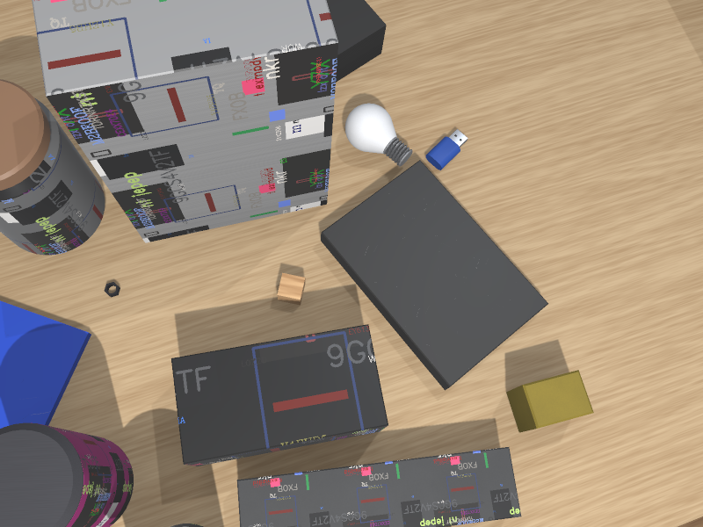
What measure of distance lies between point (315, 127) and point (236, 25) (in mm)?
95

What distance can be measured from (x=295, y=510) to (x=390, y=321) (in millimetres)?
150

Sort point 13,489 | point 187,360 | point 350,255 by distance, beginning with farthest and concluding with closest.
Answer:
point 350,255 → point 187,360 → point 13,489

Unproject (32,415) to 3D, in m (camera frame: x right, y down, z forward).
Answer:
(-0.221, 0.106, 0.486)

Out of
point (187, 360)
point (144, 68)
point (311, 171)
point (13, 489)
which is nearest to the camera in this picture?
point (144, 68)

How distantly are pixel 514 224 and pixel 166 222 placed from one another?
0.270 meters

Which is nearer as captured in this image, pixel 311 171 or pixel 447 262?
pixel 311 171

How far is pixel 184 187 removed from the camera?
1.513ft

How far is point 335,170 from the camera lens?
563 millimetres

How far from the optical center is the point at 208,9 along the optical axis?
350 mm

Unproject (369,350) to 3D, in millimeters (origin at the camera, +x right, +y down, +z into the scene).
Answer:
(12, 57, 460)

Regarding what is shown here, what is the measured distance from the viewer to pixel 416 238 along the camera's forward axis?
52.8cm

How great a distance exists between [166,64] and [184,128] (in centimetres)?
5.6

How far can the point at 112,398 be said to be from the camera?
500mm

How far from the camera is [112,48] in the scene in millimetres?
340

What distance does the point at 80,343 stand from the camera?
502mm

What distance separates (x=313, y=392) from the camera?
0.449m

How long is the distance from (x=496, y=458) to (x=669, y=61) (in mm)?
385

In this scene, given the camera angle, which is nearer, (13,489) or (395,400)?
(13,489)

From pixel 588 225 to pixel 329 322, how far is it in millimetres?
224

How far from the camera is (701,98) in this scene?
605 millimetres

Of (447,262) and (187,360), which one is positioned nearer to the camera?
(187,360)

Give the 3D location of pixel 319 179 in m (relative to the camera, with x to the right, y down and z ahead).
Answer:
(-0.023, -0.060, 0.504)
